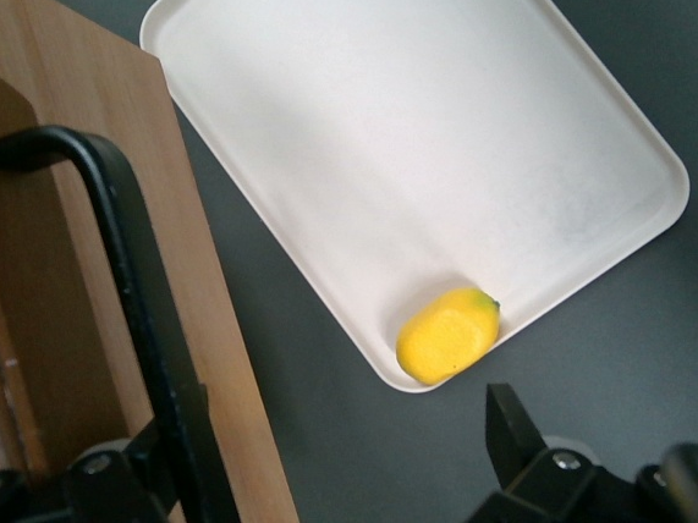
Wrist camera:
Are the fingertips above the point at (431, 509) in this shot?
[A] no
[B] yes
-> B
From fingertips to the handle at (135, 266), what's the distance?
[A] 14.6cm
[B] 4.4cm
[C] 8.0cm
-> C
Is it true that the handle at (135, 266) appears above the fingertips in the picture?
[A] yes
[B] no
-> A
